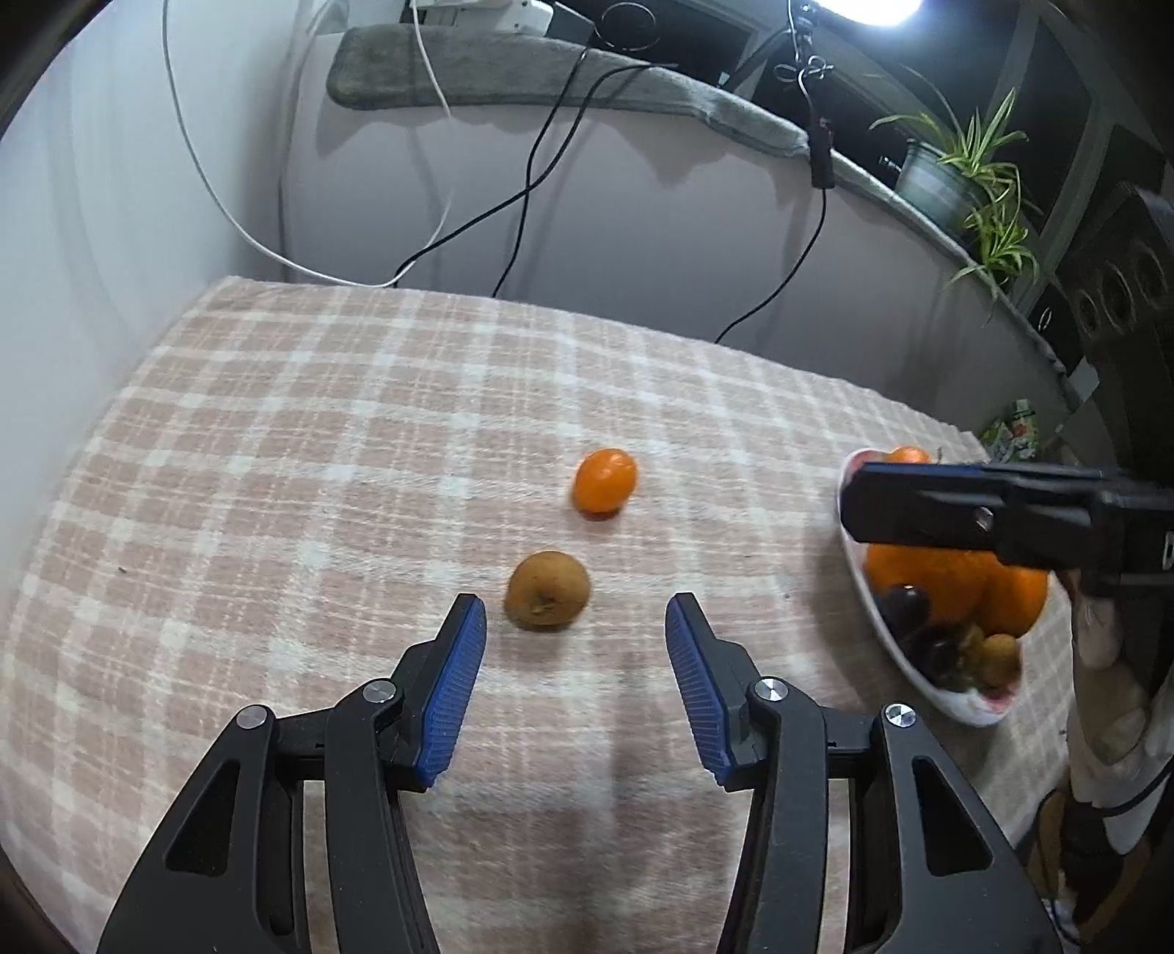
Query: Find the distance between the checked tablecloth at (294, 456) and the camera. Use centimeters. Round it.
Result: 16 cm
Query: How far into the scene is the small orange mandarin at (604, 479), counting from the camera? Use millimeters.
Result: 180 mm
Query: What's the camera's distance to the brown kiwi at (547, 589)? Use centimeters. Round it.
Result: 14 cm
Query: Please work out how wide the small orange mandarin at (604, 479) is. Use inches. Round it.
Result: 1 in
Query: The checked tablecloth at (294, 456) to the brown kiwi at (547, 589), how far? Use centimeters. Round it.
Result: 12 cm
